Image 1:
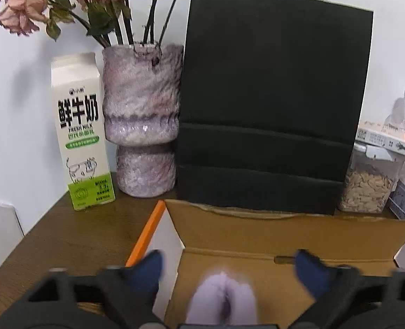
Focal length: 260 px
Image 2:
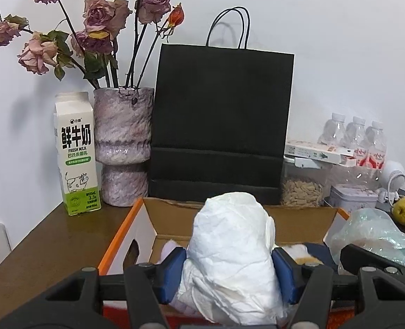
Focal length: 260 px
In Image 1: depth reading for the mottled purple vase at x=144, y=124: 35.8 centimetres
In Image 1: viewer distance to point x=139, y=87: 33.6 centimetres
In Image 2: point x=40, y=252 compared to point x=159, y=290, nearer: point x=159, y=290
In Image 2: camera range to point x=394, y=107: 55.2 centimetres
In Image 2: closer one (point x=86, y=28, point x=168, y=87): point x=86, y=28
